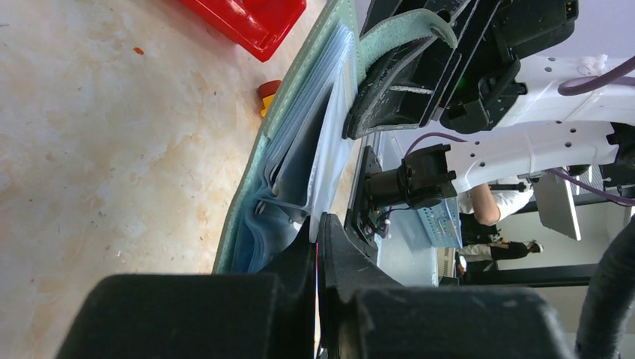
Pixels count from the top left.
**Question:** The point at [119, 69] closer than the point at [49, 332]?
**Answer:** no

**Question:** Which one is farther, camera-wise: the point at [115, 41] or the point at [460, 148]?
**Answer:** point at [460, 148]

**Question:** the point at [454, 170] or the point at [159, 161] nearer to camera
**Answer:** point at [159, 161]

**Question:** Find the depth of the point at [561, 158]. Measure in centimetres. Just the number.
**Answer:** 41.7

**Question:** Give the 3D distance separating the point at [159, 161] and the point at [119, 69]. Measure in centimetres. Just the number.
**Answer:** 6.4

